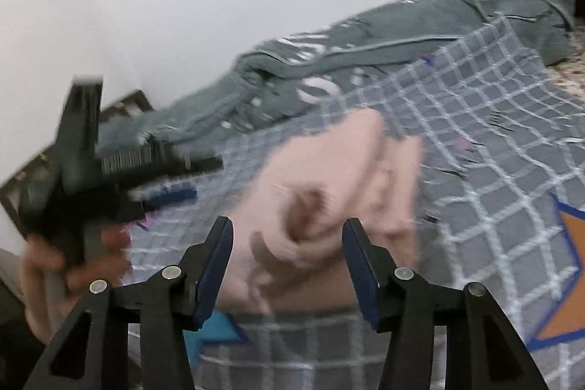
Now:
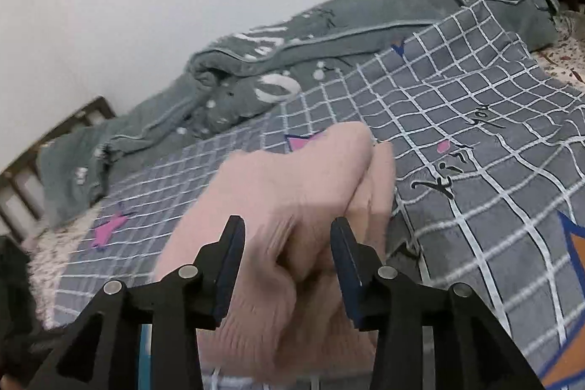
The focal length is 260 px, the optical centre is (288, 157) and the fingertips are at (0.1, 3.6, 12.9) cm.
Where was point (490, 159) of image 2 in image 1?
[499, 154]
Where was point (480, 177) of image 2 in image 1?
[489, 166]
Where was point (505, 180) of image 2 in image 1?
[509, 169]
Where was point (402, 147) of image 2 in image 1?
[426, 142]
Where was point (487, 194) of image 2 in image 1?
[493, 179]
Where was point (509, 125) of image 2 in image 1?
[518, 128]
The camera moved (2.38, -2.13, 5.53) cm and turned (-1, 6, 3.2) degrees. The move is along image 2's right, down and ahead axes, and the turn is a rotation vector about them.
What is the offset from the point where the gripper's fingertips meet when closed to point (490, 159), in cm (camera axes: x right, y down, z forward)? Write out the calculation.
In image 1: (499, 154)
Lens distortion: too large to triangulate
Depth ≈ 18.0 cm
Right of the camera ≈ 18.0 cm
Down from the camera ≈ 0.1 cm
From the fingertips = (right, down, depth) − fingertips = (18.0, 0.1, 18.0) − (0.1, 3.6, 12.9) = (17.9, -3.5, 5.1) cm
Would closing now pinch that exact spot? no
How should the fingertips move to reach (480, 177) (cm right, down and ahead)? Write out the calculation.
In image 1: (489, 166)
Lens distortion: too large to triangulate
Depth ≈ 17.1 cm
Right of the camera ≈ 15.8 cm
Down from the camera ≈ 1.6 cm
From the fingertips = (right, down, depth) − fingertips = (15.8, 1.6, 17.1) − (0.1, 3.6, 12.9) = (15.7, -2.0, 4.2) cm
Would closing now pinch that exact spot? no
